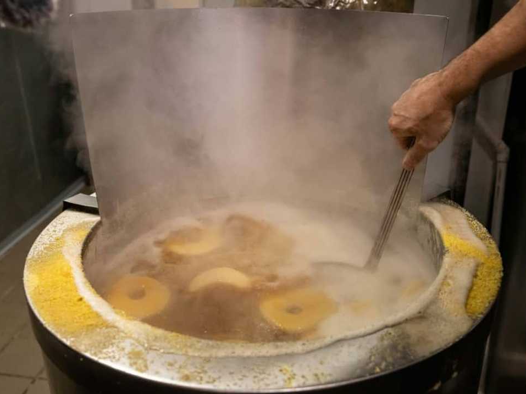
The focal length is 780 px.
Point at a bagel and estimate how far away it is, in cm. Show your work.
Location: (297, 309)
Edges: (260, 312), (336, 306)
Size in pixels = √((336 - 260)² + (312 - 306)²) = 76 px
Real size ≈ 11.5 cm
Distance = focal length × real size / size in pixels = 780 × 11.5 / 76 = 118.0 cm
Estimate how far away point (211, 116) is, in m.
1.438
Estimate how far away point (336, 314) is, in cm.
117.1
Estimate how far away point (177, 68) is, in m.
1.345
